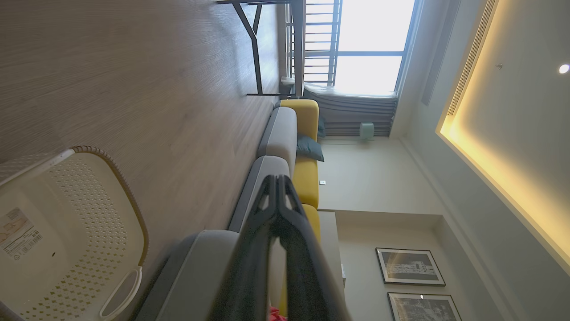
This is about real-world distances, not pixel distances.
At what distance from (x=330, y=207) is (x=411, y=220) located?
0.93 meters

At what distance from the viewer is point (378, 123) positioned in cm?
369.0

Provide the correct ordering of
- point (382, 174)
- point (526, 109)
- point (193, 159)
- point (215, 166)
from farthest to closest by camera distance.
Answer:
point (382, 174) > point (526, 109) > point (215, 166) > point (193, 159)

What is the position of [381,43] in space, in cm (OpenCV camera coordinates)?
(147.6, -164.2, 322.9)

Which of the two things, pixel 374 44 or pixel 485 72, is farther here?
pixel 374 44

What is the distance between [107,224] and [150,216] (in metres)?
0.25

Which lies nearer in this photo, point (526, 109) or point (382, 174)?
point (526, 109)

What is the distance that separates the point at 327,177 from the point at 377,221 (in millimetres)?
814

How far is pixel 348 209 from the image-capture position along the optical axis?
249.9 centimetres

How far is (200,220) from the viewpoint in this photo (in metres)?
1.04

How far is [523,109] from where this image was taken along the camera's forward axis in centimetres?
172.2

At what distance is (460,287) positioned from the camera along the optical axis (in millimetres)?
1980

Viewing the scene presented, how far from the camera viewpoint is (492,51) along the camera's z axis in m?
2.05

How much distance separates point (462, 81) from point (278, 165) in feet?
7.59

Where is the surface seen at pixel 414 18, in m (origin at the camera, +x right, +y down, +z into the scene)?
(1.817, -1.858, 2.926)

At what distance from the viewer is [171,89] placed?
0.80 m

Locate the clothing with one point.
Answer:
(274,314)

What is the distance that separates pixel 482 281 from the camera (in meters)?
1.79
